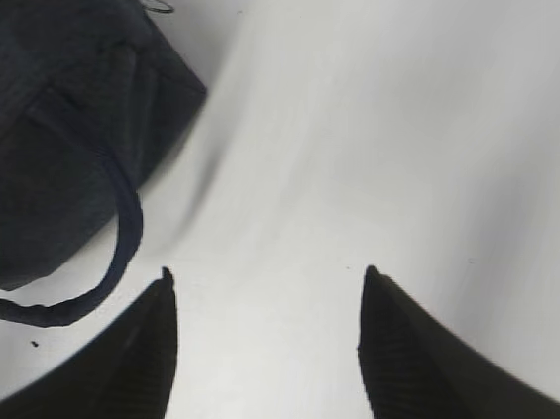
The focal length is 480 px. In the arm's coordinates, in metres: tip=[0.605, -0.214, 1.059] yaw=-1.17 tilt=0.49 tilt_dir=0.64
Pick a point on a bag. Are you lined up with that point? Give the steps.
Bag: at (61, 136)
Going straight down, the gripper lands at: (303, 252)
Offset right in the image ≈ -0.111 m
Offset up in the image ≈ 0.066 m
Image right, in the arm's axes = (cos(yaw), sin(yaw)) = (cos(-1.17), sin(-1.17)) = (0.390, -0.921)
Image up, in the arm's axes = (-sin(yaw), cos(yaw)) = (0.921, 0.390)
Move = offset right * image right + offset up * image up = -0.111 * (0.390, -0.921) + 0.066 * (0.921, 0.390) = (0.017, 0.128) m
Target = tip + move = (0.605, -0.214) + (0.017, 0.128) = (0.622, -0.086) m
Length of the move = sqrt(0.017^2 + 0.128^2) = 0.129 m
Lined up (within 0.02 m)? 0.129 >= 0.02, so no
